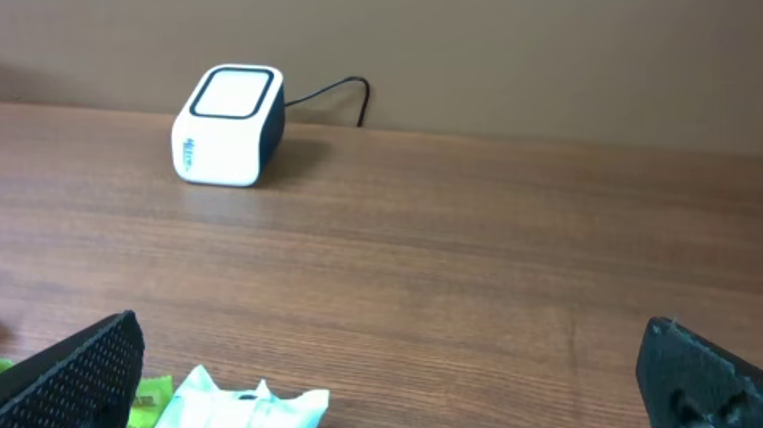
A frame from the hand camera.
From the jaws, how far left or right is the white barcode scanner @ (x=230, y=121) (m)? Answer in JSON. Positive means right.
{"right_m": -0.155}
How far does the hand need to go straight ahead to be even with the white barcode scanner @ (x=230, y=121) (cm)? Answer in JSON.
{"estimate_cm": 38.5}
